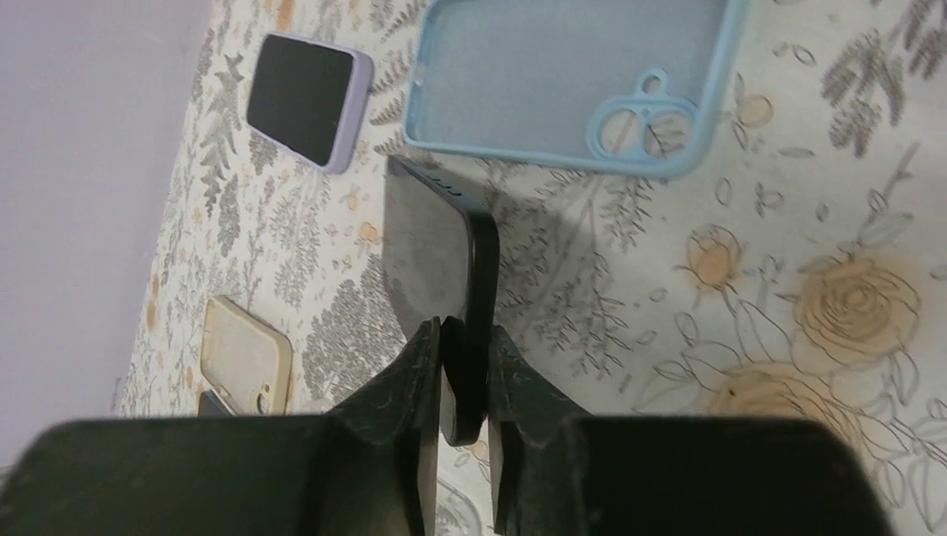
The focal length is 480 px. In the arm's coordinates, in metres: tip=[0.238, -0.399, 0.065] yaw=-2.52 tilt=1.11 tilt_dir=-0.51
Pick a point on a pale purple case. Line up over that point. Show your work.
Pale purple case: pixel (363, 67)
Spot straight below the gripper: (563, 328)
Gap right in the picture ≈ -0.127 m
Gap up in the picture ≈ 0.149 m
Picture right, in the arm's axes = (cos(yaw), sin(yaw)) = (cos(-2.52), sin(-2.52)) = (-0.813, -0.582)
Picture up, in the arm's axes = (-sin(yaw), cos(yaw)) = (0.582, -0.813)
Move = gap right * picture right + gap up * picture up = -0.127 * (-0.813, -0.582) + 0.149 * (0.582, -0.813) = (0.190, -0.047) m
New position = tip + move = (0.238, -0.399) + (0.190, -0.047) = (0.428, -0.446) m
Distance to move = sqrt(0.190^2 + (-0.047)^2) = 0.196 m
Lined up before moving (within 0.02 m)? 0.196 >= 0.02, so no
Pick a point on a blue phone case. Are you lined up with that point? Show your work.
Blue phone case: pixel (576, 84)
Spot straight below the gripper: (563, 328)
Gap right in the picture ≈ 0.010 m
Gap up in the picture ≈ 0.097 m
Picture right, in the arm's axes = (cos(yaw), sin(yaw)) = (cos(-2.52), sin(-2.52)) = (-0.813, -0.582)
Picture up, in the arm's axes = (-sin(yaw), cos(yaw)) = (0.582, -0.813)
Move = gap right * picture right + gap up * picture up = 0.010 * (-0.813, -0.582) + 0.097 * (0.582, -0.813) = (0.048, -0.085) m
New position = tip + move = (0.238, -0.399) + (0.048, -0.085) = (0.286, -0.484) m
Distance to move = sqrt(0.048^2 + (-0.085)^2) = 0.098 m
Lined up (within 0.02 m)? 0.098 >= 0.02, so no
